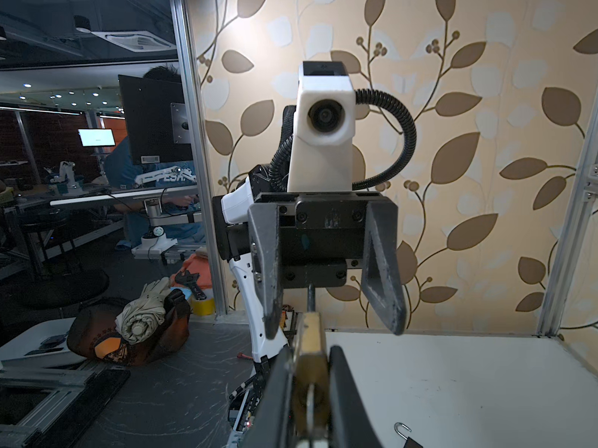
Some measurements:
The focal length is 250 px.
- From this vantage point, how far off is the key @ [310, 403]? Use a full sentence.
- The key @ [310, 403] has a depth from the camera of 73 mm.
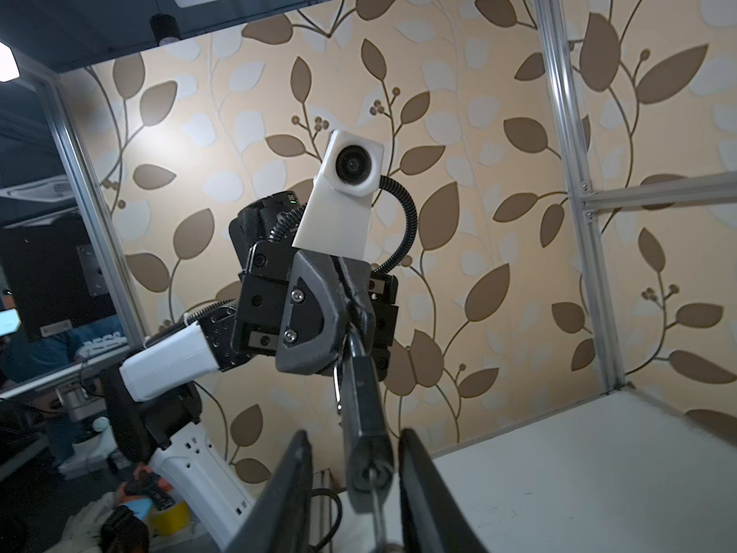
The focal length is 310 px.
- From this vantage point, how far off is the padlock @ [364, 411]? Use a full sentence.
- The padlock @ [364, 411] has a depth from the camera of 86 mm.
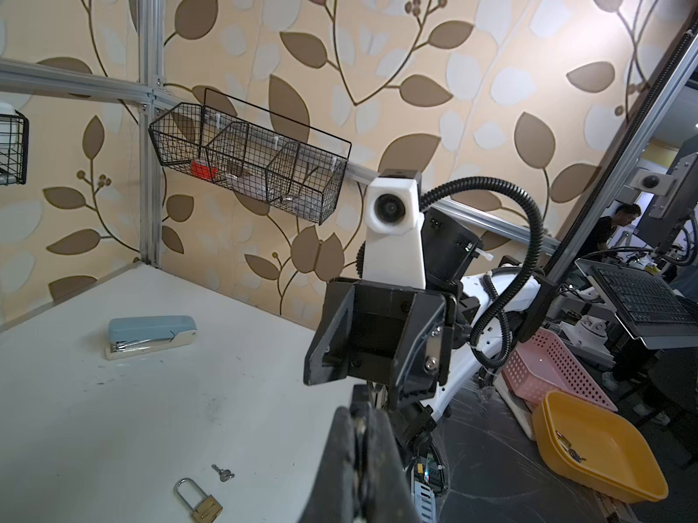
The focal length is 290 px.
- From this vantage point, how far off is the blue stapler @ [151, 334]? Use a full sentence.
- The blue stapler @ [151, 334] has a depth from the camera of 591 mm.
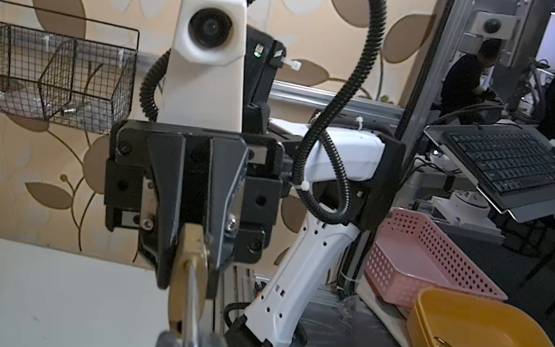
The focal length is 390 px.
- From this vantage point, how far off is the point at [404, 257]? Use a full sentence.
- The point at [404, 257] has a depth from the camera of 1156 mm.
